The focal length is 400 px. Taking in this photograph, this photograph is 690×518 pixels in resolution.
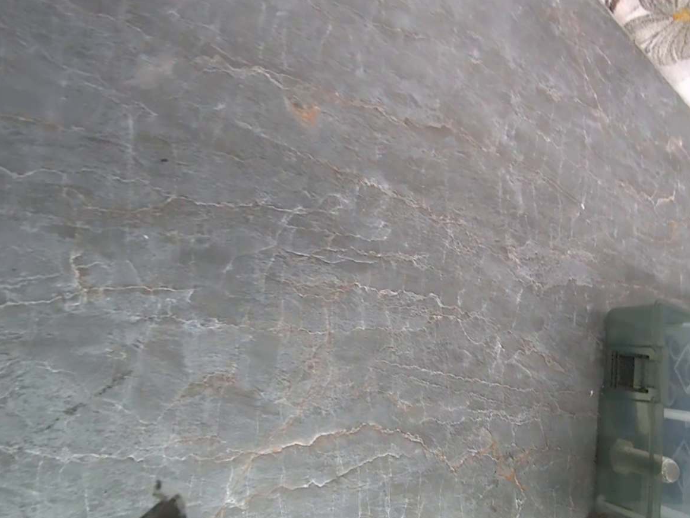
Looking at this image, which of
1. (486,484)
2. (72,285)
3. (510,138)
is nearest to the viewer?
(72,285)

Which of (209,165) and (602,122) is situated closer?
(209,165)

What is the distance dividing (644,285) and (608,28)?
0.747 feet

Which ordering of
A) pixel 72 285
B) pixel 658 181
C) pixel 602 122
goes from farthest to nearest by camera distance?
pixel 658 181
pixel 602 122
pixel 72 285

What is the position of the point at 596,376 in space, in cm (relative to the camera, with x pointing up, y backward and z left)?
(-8.9, -30.0, -20.4)

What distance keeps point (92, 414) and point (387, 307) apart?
5.96 inches

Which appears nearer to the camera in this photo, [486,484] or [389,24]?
[486,484]

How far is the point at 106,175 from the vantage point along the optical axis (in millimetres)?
194

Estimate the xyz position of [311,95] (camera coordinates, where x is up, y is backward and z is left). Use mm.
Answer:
(87, -240, 17)

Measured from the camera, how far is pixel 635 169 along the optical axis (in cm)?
35.9

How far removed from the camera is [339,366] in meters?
0.220

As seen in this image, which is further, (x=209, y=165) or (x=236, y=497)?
(x=209, y=165)

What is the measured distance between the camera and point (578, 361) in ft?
0.963

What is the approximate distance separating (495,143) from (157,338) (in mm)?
250

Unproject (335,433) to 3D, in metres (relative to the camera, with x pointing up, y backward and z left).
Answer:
(-0.090, -0.213, 0.004)

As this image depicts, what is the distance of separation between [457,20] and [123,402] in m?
0.305

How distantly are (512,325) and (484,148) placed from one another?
0.394ft

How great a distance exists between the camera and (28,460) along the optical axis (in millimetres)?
166

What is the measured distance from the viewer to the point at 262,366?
20.5 cm

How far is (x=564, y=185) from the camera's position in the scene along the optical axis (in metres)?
0.316

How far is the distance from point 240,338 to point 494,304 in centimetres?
17.0

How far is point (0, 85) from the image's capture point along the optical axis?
0.185 metres

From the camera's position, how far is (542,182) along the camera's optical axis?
1.004ft
